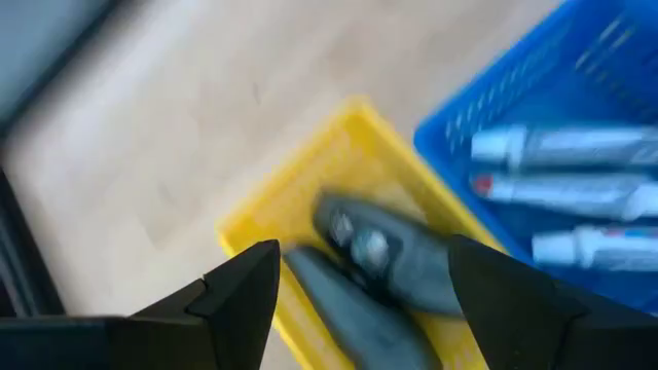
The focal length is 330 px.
Input: Estimate the distance from the camera to the spot at pixel (60, 143). Round it. Don't use digits.
Output: thirty-two centimetres
Input: How far back from the lens is the spot at pixel (433, 306)? Round it. Don't use digits.
Output: seventeen centimetres
Input: In terms of depth, which comes first from the camera: the spot at pixel (388, 65) or the spot at pixel (90, 238)?
Output: the spot at pixel (388, 65)
Input: Let me know the depth of the spot at pixel (78, 214). Round it. Don't use digits.
Output: thirty-one centimetres
Input: How far away from the viewer does the spot at pixel (401, 191) sit? Round it. Don't use digits.
Output: twenty-one centimetres
Input: How far away does the spot at pixel (378, 285) sit from the point where this was shot? Round it. Don't use digits.
Output: nineteen centimetres
